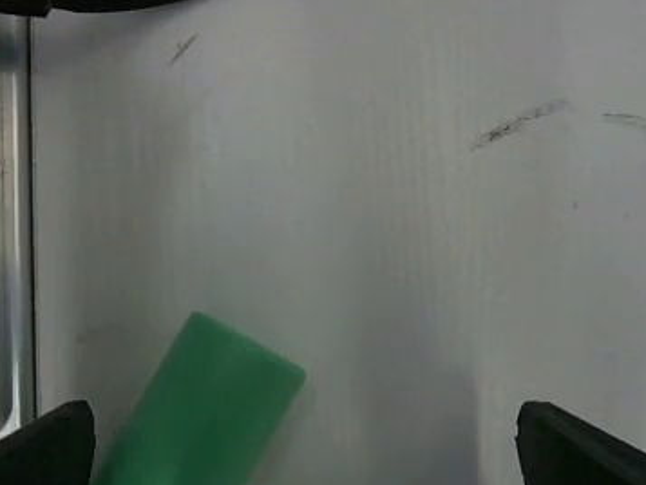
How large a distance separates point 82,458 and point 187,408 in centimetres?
2.3

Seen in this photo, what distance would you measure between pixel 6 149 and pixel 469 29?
0.388 ft

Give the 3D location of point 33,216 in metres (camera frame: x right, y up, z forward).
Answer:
(-0.070, 0.006, 0.173)

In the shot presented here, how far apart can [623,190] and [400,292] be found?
0.065 m

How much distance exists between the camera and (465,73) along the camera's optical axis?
18.7 cm

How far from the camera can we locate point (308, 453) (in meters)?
0.171

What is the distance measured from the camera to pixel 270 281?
0.175 meters

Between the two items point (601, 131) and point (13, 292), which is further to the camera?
point (601, 131)

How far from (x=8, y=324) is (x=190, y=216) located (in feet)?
0.165

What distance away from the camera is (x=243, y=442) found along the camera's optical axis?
0.147 metres

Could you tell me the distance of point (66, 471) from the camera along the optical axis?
127mm

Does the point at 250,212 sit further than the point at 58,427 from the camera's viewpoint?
Yes

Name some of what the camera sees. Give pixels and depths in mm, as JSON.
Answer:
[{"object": "green wooden cylinder", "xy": [187, 460], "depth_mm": 141}]

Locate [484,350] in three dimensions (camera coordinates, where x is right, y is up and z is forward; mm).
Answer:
(41, -27, 178)

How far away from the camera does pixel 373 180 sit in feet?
0.594

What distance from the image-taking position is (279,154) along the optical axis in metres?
0.180

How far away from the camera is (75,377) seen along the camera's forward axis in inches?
6.63
